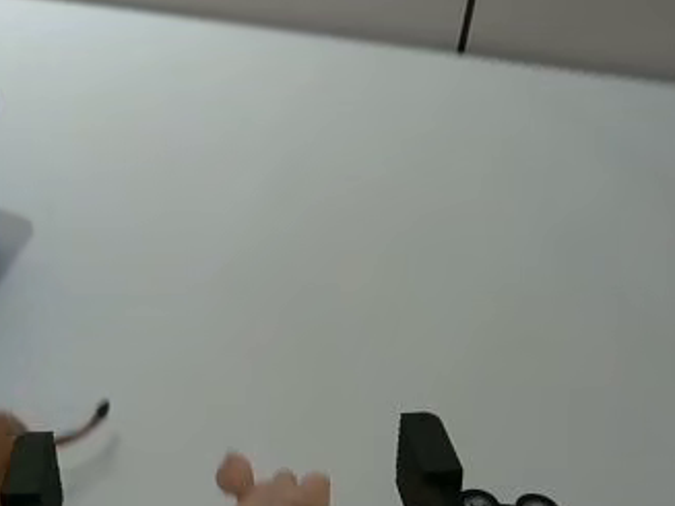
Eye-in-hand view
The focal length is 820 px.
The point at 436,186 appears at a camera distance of 40.1cm.
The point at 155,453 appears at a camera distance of 26.8cm.
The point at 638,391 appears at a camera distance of 31.5cm.
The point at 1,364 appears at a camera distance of 28.8cm.
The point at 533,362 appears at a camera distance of 32.0cm.
